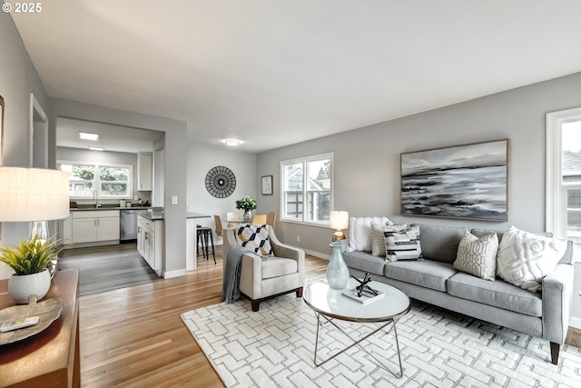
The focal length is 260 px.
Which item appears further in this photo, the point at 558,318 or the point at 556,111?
the point at 556,111

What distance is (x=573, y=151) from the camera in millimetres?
2607

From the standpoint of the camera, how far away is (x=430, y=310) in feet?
9.75

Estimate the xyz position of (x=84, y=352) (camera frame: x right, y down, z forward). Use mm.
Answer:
(-1670, 1283, 2139)

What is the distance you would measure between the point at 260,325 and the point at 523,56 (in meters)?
3.35

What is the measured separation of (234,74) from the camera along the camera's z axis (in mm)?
2576

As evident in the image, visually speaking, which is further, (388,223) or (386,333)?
(388,223)

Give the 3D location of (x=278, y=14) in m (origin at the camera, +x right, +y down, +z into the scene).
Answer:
(-0.08, -1.17, 1.73)

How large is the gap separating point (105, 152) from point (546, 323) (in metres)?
8.66

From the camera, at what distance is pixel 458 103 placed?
334 cm

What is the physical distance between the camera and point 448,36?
6.43 ft

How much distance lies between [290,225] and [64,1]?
16.7 feet

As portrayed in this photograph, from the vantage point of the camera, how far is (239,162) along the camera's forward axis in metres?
7.07

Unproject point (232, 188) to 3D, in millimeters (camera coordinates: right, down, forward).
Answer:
(-1523, -144, 6961)

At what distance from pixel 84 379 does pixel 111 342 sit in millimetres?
477

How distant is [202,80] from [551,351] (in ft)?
12.6

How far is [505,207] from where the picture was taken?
2.94m

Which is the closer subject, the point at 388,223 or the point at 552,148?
the point at 552,148

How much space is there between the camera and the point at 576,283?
8.38 feet

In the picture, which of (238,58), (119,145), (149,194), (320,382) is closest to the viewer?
(320,382)

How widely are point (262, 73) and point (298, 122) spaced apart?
1.75 meters

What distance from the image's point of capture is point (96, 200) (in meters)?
6.84

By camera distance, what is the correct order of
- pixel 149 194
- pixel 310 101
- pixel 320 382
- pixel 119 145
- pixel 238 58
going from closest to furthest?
pixel 320 382 → pixel 238 58 → pixel 310 101 → pixel 119 145 → pixel 149 194
